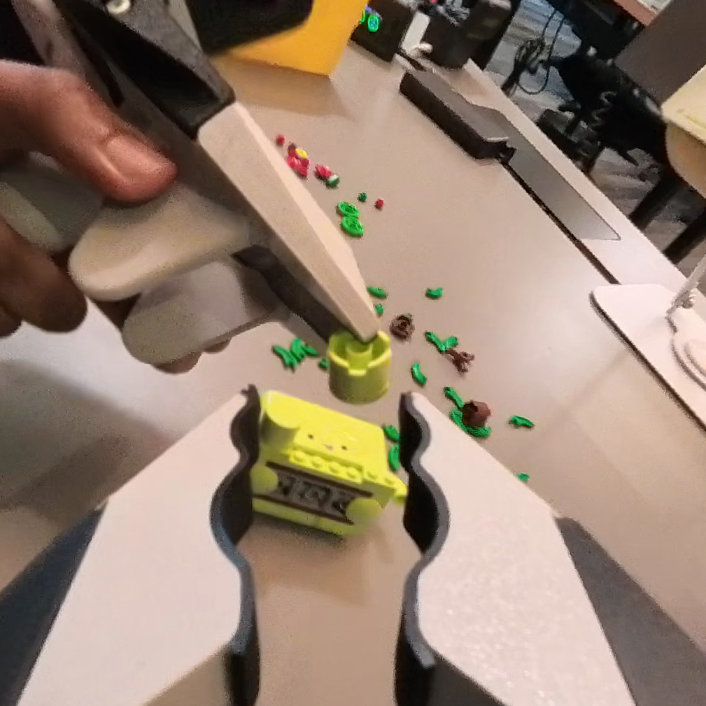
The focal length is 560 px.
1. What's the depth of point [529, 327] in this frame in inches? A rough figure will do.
18 in
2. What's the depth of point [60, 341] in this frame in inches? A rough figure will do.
10 in
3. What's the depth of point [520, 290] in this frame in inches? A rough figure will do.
20 in
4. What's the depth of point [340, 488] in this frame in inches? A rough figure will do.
9 in
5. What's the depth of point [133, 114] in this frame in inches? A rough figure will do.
6 in
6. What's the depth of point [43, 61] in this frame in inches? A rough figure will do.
8 in
